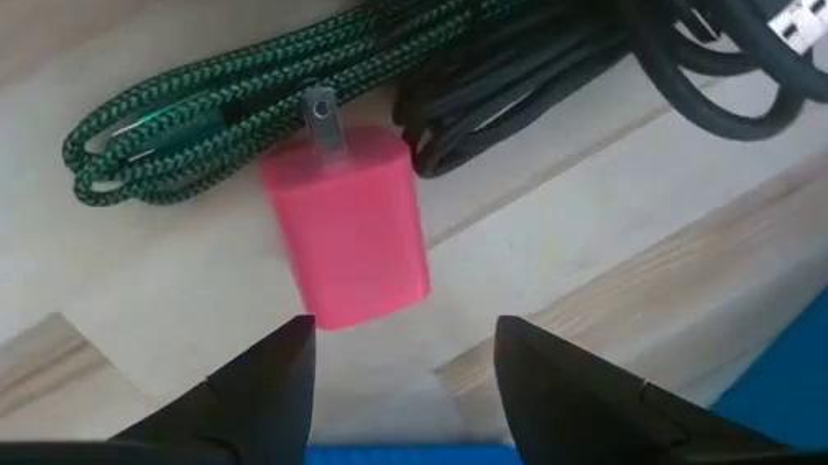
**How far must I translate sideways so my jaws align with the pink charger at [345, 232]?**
1.3 centimeters left or so.

